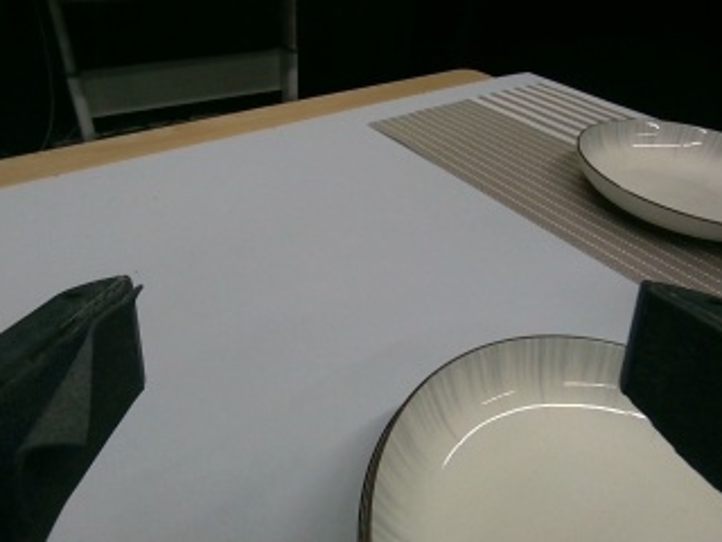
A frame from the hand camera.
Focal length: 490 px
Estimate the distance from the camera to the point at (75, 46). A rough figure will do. Roughly 1406 millimetres.
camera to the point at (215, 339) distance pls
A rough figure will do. Roughly 261 millimetres.
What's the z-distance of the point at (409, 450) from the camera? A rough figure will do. Roughly 190 millimetres.
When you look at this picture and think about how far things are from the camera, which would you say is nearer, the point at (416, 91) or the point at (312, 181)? The point at (312, 181).
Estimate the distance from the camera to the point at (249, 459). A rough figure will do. Roughly 209 millimetres.
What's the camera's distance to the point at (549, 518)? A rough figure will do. Roughly 194 millimetres.
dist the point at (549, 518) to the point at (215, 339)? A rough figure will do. Roughly 176 millimetres.
